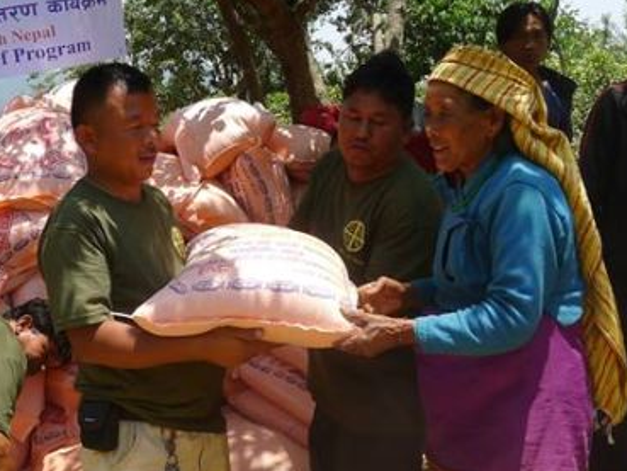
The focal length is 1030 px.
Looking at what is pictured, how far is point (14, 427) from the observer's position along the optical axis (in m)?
3.49

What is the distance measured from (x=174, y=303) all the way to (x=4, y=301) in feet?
5.54

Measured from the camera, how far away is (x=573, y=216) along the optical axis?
7.40 feet

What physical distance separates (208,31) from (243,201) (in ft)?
23.5

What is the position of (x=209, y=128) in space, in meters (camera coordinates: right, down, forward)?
(-0.39, -0.40, 3.79)

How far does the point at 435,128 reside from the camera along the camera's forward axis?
7.37 feet

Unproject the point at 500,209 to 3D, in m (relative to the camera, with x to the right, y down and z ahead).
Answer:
(0.38, -0.05, 2.16)

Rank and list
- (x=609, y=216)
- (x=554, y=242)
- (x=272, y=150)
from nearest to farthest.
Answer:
1. (x=554, y=242)
2. (x=609, y=216)
3. (x=272, y=150)

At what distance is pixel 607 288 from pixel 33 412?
210cm

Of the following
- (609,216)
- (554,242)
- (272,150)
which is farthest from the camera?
(272,150)

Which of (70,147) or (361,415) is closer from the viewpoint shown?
(361,415)

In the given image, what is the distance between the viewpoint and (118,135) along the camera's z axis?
233 centimetres

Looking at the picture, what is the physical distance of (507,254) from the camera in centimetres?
213

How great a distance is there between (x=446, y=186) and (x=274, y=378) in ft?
3.87

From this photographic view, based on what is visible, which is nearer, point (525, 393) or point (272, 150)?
point (525, 393)

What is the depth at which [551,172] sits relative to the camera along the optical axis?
2234mm

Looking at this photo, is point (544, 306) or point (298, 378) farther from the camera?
point (298, 378)

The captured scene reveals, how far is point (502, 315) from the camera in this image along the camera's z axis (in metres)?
2.11

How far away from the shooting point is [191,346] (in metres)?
2.27

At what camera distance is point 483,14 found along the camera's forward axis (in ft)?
31.8

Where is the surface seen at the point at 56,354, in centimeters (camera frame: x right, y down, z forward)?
(-85, 40, 336)

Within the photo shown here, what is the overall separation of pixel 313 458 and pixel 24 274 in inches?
56.6

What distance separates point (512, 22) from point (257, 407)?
1.65 metres
